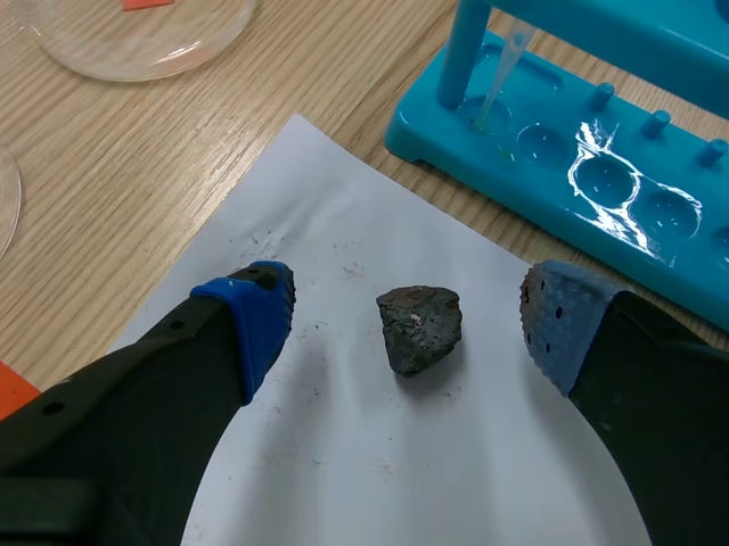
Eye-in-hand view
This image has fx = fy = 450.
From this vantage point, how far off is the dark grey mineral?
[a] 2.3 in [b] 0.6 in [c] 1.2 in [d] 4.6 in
[d] 4.6 in
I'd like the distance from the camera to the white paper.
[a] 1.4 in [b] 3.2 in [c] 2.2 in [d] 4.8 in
[d] 4.8 in
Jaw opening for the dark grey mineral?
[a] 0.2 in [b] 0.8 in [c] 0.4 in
[b] 0.8 in
